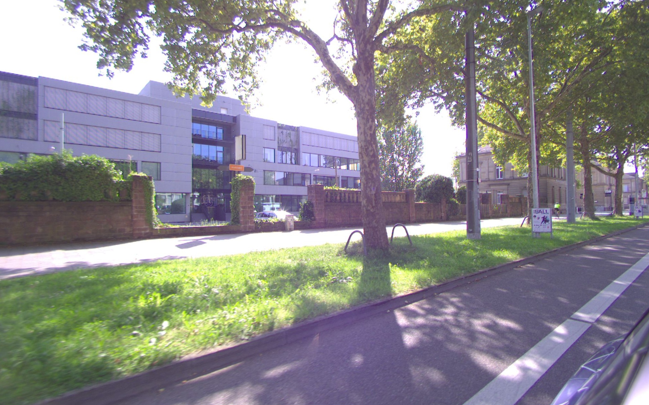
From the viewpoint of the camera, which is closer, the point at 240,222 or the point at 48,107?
the point at 240,222

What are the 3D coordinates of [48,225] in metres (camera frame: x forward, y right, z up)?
(11.63, -9.59, -0.78)

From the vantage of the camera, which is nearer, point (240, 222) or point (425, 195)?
point (240, 222)

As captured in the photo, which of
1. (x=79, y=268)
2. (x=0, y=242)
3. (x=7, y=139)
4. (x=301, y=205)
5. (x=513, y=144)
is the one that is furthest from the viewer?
(x=7, y=139)

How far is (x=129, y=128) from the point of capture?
43.5 m

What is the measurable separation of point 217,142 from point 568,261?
174 feet

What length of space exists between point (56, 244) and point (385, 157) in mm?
38537

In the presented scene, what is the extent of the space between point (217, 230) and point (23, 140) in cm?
3603

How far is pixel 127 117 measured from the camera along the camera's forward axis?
142 ft

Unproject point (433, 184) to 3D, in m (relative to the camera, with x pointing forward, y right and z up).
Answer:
(28.31, 9.18, 1.43)

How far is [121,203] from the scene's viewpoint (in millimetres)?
13116

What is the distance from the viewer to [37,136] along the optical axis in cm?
3741

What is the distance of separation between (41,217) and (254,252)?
810cm

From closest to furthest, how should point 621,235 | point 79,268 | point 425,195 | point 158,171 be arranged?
point 79,268, point 621,235, point 425,195, point 158,171

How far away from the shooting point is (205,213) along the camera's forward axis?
5110 cm

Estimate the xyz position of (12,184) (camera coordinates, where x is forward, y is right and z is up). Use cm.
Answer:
(1104, -1033, 58)

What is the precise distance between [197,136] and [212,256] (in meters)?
46.6

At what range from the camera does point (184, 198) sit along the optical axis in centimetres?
4867

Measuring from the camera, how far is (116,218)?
13.0 meters

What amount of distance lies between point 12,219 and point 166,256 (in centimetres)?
633

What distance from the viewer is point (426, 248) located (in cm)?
960

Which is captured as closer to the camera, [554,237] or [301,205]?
[554,237]

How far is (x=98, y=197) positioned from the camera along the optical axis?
12703mm
